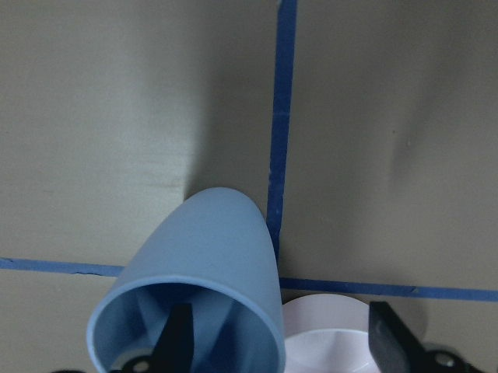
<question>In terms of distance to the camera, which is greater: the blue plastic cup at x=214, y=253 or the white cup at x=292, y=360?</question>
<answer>The white cup</answer>
